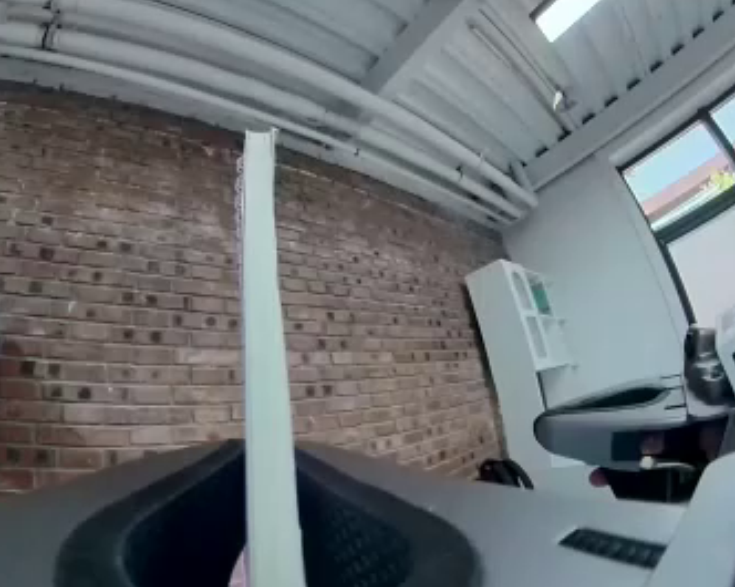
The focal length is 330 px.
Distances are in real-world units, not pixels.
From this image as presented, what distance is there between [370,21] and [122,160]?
4.677 feet

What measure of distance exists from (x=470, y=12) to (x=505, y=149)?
57.74 inches

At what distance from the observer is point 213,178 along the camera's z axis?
122.8 cm

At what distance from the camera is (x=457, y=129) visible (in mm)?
2355

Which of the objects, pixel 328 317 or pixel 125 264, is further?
pixel 328 317

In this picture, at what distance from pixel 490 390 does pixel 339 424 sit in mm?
1174

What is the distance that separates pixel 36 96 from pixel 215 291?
1.13 metres

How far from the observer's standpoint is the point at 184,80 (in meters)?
1.08

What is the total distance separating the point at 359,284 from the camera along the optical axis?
1577 millimetres

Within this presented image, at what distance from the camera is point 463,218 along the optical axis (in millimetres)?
2752

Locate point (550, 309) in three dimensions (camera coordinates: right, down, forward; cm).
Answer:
(128.8, 11.4, 239.1)

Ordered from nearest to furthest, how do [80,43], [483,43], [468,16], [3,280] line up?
[3,280]
[80,43]
[468,16]
[483,43]

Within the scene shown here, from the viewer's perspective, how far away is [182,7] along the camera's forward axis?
3.452 feet

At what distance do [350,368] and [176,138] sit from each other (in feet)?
4.03

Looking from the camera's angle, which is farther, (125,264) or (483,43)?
(483,43)

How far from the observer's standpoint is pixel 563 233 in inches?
112.55

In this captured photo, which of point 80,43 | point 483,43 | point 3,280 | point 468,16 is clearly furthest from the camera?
point 483,43

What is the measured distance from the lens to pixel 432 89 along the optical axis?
197.5 cm

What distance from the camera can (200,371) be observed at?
924 mm

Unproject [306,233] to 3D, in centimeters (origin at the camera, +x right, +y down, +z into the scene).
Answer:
(-26.3, -26.8, 146.7)

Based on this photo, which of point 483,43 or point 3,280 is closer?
point 3,280

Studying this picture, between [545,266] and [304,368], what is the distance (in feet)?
8.34

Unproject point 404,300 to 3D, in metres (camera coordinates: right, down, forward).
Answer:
(0.187, 0.034, 1.766)
